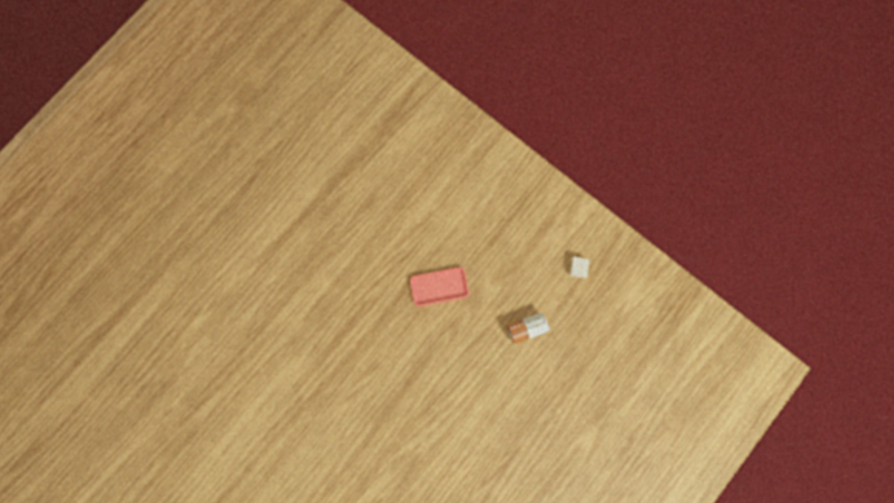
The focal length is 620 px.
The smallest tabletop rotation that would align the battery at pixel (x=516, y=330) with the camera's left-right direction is 21 deg.
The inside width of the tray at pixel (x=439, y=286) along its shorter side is 4.5 cm.
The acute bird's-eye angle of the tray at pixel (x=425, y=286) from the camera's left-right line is 11 deg.
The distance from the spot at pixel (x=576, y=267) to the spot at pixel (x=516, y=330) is 14.8 cm.
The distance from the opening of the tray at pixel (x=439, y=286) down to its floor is 0.8 cm.
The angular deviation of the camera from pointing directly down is 9 deg.
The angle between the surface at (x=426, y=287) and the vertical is 90 deg.
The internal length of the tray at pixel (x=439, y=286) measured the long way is 8.7 cm.
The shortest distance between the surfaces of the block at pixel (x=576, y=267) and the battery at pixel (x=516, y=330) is 8.1 cm.
